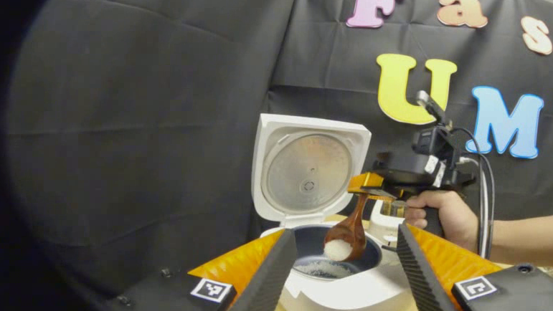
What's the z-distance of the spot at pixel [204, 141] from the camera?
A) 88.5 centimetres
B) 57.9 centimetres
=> A)
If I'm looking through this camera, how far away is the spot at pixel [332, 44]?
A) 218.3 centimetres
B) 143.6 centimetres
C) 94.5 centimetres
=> C)
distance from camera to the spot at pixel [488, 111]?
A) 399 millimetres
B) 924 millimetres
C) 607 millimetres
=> C)
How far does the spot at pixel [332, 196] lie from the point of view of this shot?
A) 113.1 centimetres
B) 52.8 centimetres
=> B)
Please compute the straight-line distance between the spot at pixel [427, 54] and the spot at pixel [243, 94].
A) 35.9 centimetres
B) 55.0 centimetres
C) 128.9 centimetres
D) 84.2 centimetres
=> D)
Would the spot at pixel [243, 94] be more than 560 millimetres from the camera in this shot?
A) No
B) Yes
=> B)
